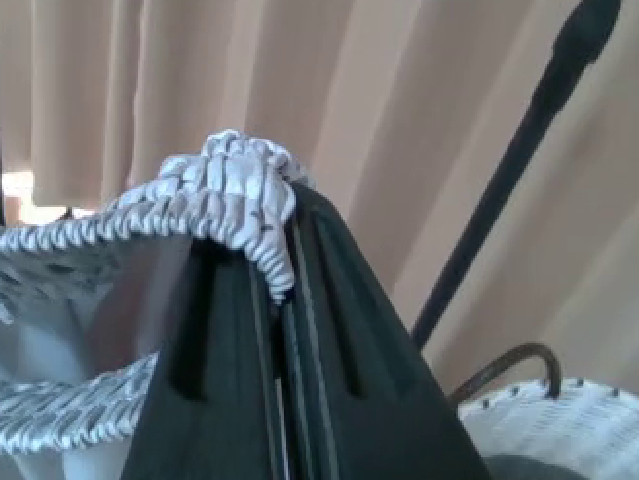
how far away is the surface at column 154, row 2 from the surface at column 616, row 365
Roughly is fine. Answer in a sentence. The direct distance between the surface at column 616, row 365 and the surface at column 154, row 2 works out to 78 centimeters.
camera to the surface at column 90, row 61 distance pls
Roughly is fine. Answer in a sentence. The surface at column 90, row 61 appears at a camera distance of 95 centimeters.
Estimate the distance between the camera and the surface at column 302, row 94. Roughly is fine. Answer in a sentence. From the lens, the surface at column 302, row 94 is about 84 centimeters away.
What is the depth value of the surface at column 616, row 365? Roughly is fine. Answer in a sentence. The range from the camera to the surface at column 616, row 365 is 88 centimeters.
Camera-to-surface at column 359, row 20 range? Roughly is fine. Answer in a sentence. The range from the camera to the surface at column 359, row 20 is 75 centimeters.
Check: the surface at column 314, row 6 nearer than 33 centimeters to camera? No.
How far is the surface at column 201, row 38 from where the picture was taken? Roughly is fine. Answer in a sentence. Measured from the camera, the surface at column 201, row 38 is 85 centimeters away.
